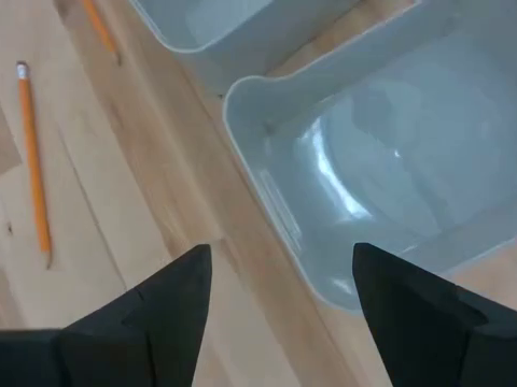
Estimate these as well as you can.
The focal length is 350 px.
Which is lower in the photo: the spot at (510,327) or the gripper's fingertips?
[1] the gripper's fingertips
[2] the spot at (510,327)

[2]

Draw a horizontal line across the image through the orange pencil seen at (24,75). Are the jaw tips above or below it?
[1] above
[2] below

[2]

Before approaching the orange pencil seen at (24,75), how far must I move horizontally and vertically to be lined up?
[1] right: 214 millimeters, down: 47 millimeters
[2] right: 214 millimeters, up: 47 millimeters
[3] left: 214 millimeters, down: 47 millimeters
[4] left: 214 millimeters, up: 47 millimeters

[4]

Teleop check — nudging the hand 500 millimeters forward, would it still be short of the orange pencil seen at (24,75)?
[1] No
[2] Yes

[1]

